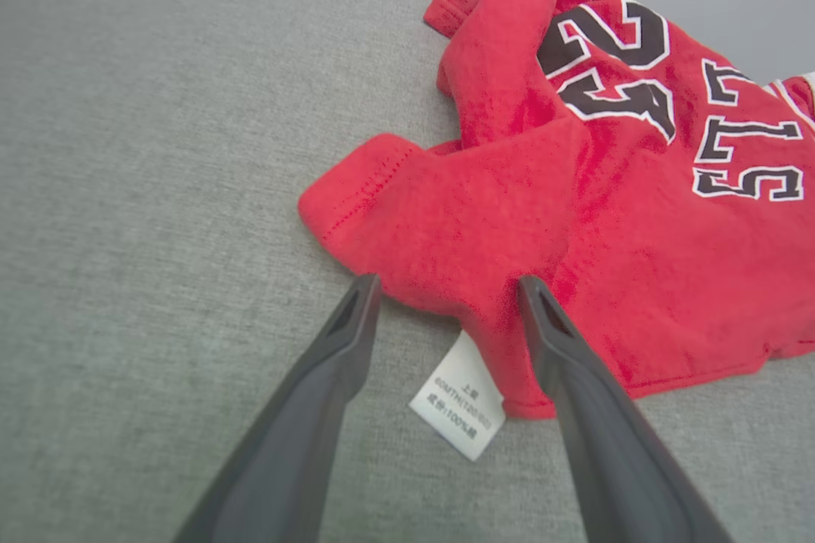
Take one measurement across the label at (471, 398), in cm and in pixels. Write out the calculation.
Physical span ≈ 2.8 cm
Endpoints: (433, 371), (504, 422)
Apparent span = √((504 − 433)² + (422 − 371)²) = 87 px
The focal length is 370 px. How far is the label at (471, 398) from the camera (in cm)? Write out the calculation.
Distance = focal length × physical span ÷ apparent span = 370 × 2.8 ÷ 87 = 11.9 cm
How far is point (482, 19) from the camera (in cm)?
16.2
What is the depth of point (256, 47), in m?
0.182
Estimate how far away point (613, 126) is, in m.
0.181
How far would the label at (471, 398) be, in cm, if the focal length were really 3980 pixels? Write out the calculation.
Distance = focal length × physical span ÷ apparent span = 3980 × 2.8 ÷ 87 = 128.1 cm
